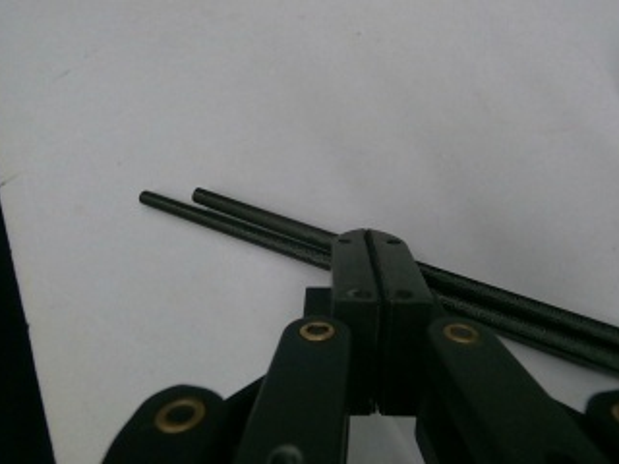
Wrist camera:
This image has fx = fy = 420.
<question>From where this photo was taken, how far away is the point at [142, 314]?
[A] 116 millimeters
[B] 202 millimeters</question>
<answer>A</answer>
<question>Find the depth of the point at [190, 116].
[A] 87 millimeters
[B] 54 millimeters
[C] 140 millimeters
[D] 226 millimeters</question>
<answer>C</answer>
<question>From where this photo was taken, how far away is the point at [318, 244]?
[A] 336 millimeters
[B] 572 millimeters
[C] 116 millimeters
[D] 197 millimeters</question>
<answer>C</answer>
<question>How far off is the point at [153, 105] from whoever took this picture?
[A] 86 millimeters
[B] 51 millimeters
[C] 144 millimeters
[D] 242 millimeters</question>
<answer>C</answer>
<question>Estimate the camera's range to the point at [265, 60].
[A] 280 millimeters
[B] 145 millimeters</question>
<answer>B</answer>
